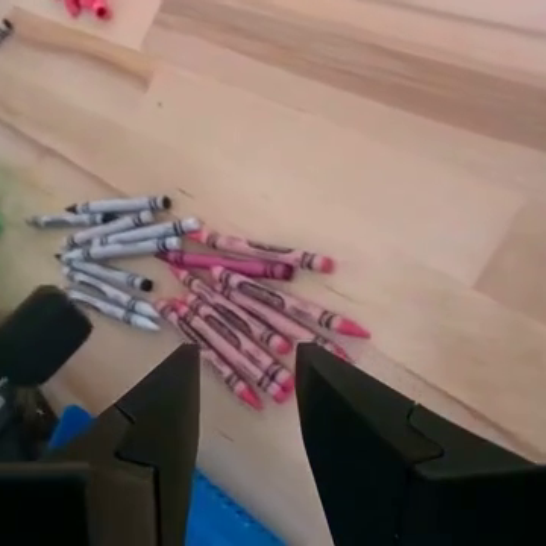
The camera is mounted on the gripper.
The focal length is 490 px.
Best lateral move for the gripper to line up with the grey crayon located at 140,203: left.
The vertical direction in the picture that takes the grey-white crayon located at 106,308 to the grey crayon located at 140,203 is up.
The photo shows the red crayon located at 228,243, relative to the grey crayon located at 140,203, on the right.
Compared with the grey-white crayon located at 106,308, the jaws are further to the right in the image.
